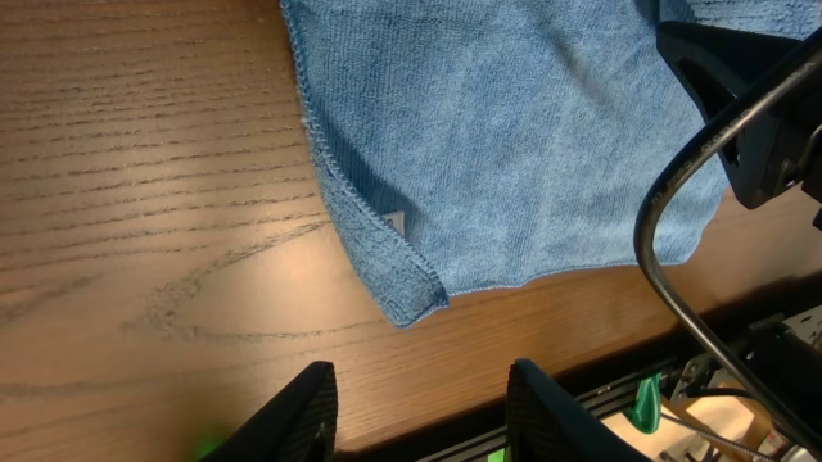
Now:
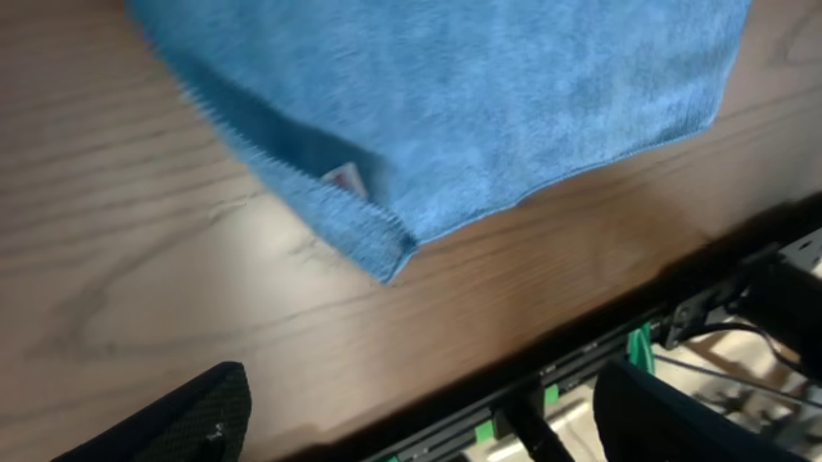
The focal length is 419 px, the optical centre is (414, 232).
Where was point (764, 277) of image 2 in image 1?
[768, 344]
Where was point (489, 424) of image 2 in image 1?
[502, 453]
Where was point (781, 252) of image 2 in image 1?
[785, 322]
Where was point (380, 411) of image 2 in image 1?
[405, 426]
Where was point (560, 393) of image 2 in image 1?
hidden
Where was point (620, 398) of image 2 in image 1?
on the gripper
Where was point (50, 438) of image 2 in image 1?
[116, 410]
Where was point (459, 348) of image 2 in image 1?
[487, 374]
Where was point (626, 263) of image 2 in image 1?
[646, 314]
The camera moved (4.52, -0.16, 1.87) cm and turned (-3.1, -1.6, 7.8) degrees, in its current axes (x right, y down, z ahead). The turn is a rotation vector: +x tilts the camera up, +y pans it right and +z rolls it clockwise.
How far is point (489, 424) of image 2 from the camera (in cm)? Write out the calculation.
Match in image 1: (502, 453)
Lens distortion: small
With the camera's turn undone = (502, 453) rotated by (3.1, 1.6, -7.8) degrees = (539, 412)
Parallax in x = 539 - 489 = 50 px
Pixels from centre = 539 - 414 = 125 px
Depth = (focal length × move right - pixels from centre × move ahead) / parallax = (419 × 4.52 - 125 × 1.87) / 50 = (1893.88 - 233.75) / 50 = 1660.13 / 50 = 33.2 cm
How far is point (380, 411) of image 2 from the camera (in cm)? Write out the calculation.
Match in image 1: (405, 426)
Lens distortion: small
With the camera's turn undone = (405, 426) rotated by (3.1, 1.6, -7.8) degrees = (441, 398)
Parallax in x = 441 - 380 = 61 px
Pixels from centre = 441 - 414 = 27 px
Depth = (focal length × move right - pixels from centre × move ahead) / parallax = (419 × 4.52 - 27 × 1.87) / 61 = (1893.88 - 50.49) / 61 = 1843.39 / 61 = 30.2 cm
